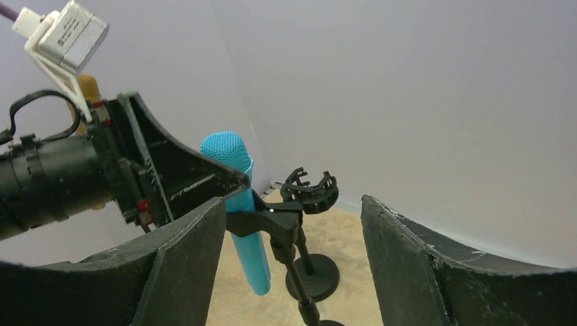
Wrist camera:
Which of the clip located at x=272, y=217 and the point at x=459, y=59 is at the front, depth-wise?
It's the clip located at x=272, y=217.
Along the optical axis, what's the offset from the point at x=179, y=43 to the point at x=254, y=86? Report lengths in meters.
by 0.102 m
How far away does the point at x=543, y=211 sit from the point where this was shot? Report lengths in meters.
Roughly 0.467 m from the viewpoint.
